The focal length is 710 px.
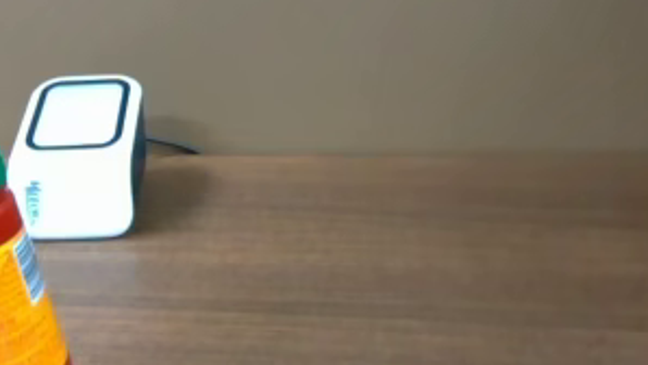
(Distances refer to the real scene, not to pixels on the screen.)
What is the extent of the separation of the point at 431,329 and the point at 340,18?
28.6 cm

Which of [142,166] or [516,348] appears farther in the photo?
[142,166]

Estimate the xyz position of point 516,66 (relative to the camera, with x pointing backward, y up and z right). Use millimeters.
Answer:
(-609, 99, 161)

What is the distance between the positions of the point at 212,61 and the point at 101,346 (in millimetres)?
290

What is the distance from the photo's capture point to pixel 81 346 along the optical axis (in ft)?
1.317

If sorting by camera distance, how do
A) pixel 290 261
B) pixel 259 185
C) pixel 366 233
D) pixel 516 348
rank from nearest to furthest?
pixel 516 348
pixel 290 261
pixel 366 233
pixel 259 185

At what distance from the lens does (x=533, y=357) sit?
398 millimetres

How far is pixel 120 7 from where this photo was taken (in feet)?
1.924

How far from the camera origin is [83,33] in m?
0.596

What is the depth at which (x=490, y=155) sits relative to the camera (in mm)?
638

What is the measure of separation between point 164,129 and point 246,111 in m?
0.079

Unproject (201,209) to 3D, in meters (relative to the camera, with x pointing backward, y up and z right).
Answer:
(-0.552, -0.021, -0.098)

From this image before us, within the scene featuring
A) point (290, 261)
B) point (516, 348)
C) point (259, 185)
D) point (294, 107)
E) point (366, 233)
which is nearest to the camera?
point (516, 348)

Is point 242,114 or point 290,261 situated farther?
point 242,114

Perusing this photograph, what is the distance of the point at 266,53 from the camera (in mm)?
604

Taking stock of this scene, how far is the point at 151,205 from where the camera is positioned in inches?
21.89

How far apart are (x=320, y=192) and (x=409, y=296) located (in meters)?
0.156

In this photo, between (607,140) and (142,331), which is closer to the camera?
(142,331)

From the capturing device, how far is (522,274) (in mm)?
471

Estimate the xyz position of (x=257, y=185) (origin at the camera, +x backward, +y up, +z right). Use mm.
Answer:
(-587, -2, -56)

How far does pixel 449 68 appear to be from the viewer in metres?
0.610

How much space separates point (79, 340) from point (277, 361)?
119 mm

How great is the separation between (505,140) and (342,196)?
0.556 ft
